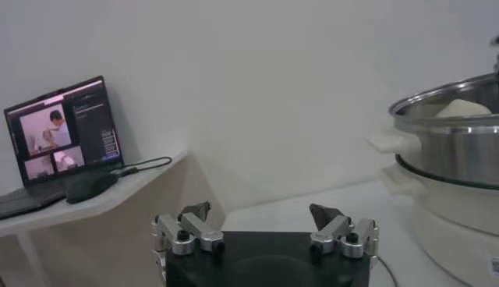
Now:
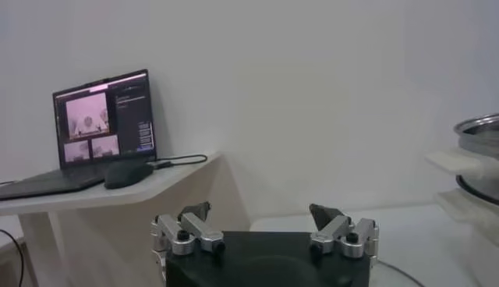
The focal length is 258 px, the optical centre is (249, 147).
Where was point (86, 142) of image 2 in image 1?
[48, 156]
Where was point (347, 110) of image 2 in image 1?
[303, 98]
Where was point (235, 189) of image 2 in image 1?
[206, 186]
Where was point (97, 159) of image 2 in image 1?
[62, 173]
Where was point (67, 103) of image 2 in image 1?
[21, 118]
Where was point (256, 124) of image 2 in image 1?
[219, 120]
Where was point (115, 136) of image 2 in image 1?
[77, 148]
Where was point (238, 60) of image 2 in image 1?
[194, 58]
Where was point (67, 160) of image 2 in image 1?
[30, 177]
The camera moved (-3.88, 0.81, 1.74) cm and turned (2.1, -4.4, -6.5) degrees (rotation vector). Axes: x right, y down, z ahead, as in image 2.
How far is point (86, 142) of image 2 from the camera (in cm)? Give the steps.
In image 1: (48, 156)
Lens distortion: small
Corrected for the turn = (48, 156) rotated by (-2.1, 4.4, 6.5) degrees = (78, 144)
Shift in x = 78 − 86 = -8 px, too small to triangulate
Depth by eye ≈ 77.7 cm
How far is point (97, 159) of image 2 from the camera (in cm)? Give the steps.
In image 1: (62, 173)
Lens distortion: small
Corrected for the turn = (62, 173) rotated by (-2.1, 4.4, 6.5) degrees = (88, 162)
Shift in x = 88 − 97 = -9 px, too small to triangulate
Depth by eye ≈ 76.4 cm
